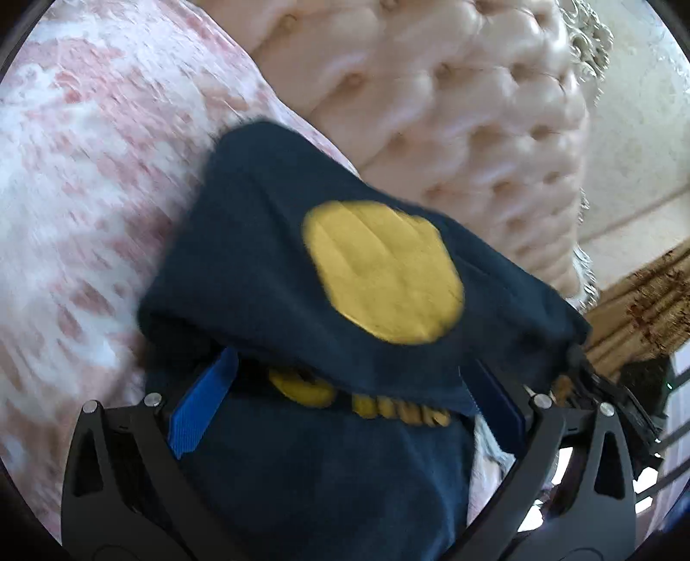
Find the distance between the spot at (177,124) and the camera. Measure in centimeters. Digits only.
=> 13.1
Let me know the depth of the spot at (209,138). Measure in centimeters. Digits only.
=> 15.6
Less than 20 cm between the lens and the spot at (271,81)?
=> No.
